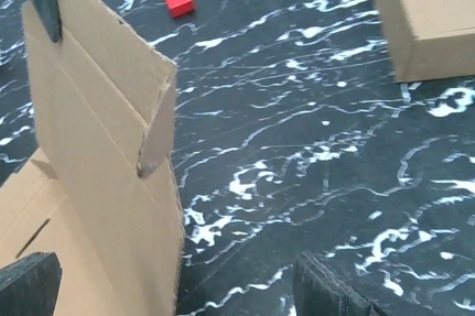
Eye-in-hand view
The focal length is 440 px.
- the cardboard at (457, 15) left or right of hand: right
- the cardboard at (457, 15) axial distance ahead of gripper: 27 centimetres
